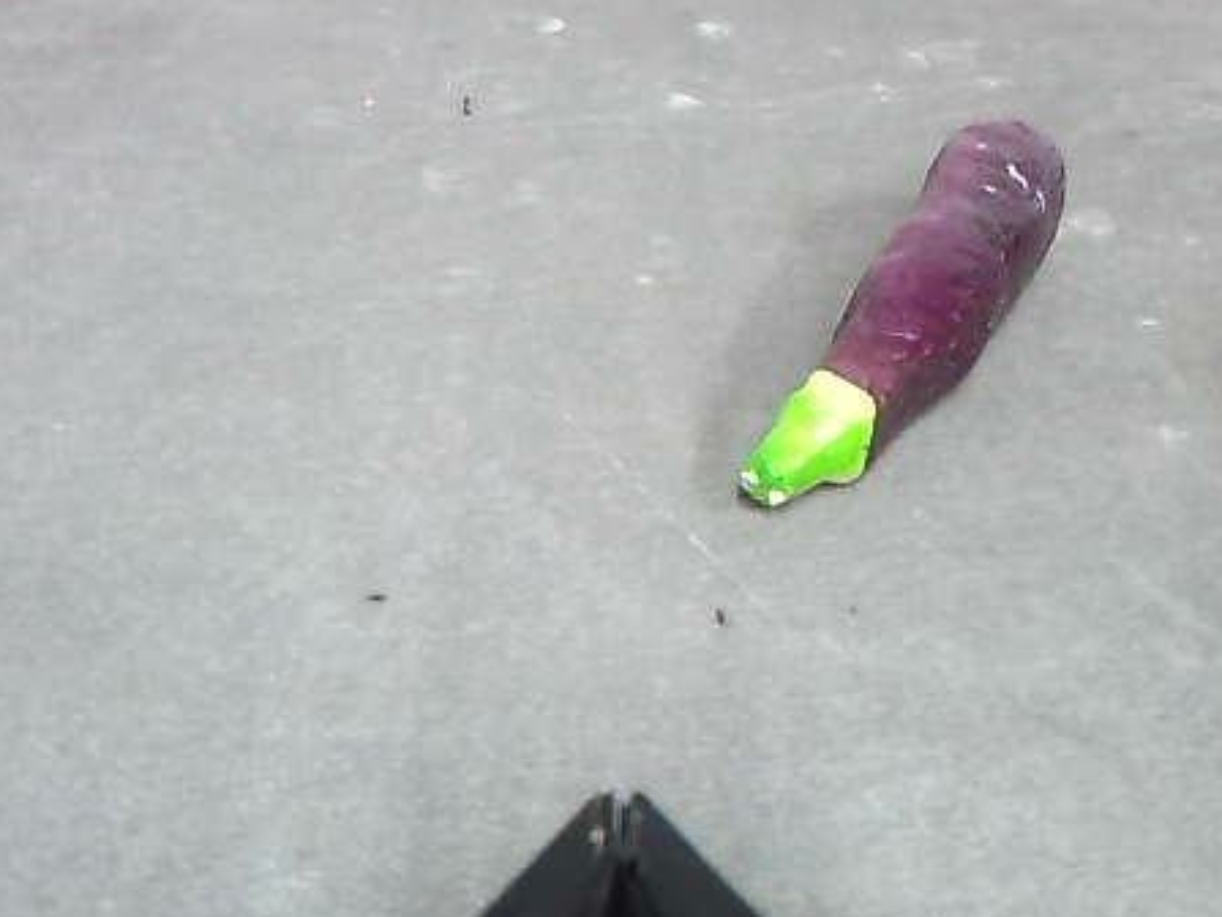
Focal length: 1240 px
[request] Is the width of the eggplant too great for fingers that open to 1 centimetre?
[reply] Yes
[request] Identify the direction, left or right, in which the eggplant must move to be horizontally centred in the picture.
[reply] left
